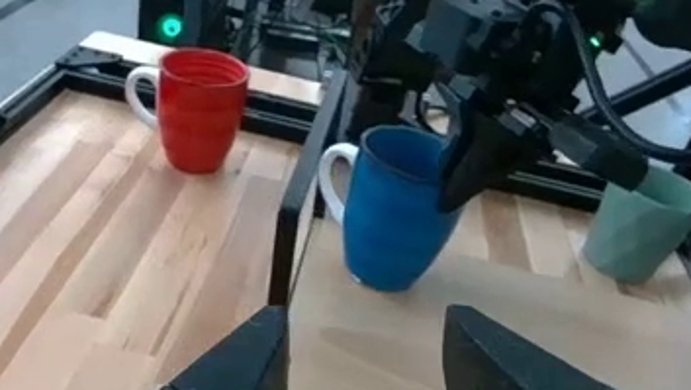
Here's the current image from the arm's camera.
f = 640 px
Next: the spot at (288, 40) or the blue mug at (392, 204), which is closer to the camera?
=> Of the blue mug at (392, 204) and the spot at (288, 40), the one nearer the lens is the blue mug at (392, 204).
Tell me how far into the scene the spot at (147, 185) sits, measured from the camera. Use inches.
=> Seen from the camera, the spot at (147, 185) lies at a depth of 24.2 inches.
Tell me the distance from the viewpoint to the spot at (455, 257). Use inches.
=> The spot at (455, 257) sits 21.6 inches from the camera.
